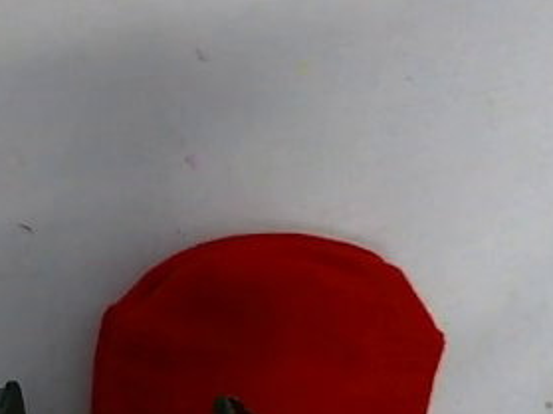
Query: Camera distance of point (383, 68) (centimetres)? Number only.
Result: 18.0
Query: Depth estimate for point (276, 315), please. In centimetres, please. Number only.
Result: 16.8
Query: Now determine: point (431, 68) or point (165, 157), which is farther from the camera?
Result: point (431, 68)
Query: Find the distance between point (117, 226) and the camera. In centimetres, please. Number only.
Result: 15.1
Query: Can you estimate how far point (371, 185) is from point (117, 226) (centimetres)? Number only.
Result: 6.0
